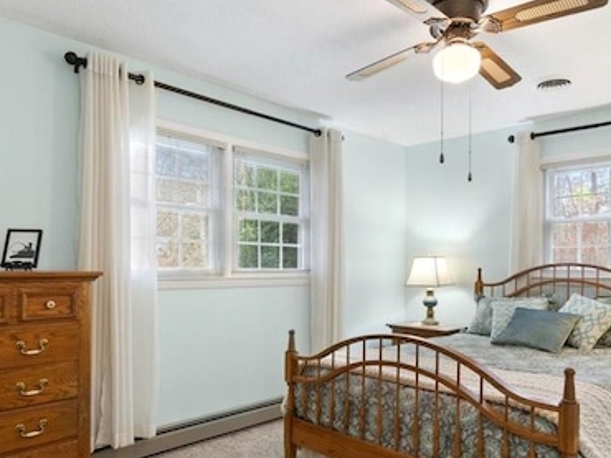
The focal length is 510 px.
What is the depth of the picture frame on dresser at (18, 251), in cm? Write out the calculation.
Opposite edges: (3, 249), (40, 249)
Actual span ~ 20.6 cm
Span in pixels = 40 - 3 = 37 px
Distance = focal length * actual span / span in pixels = 510 * 20.6 / 37 = 283.9 cm
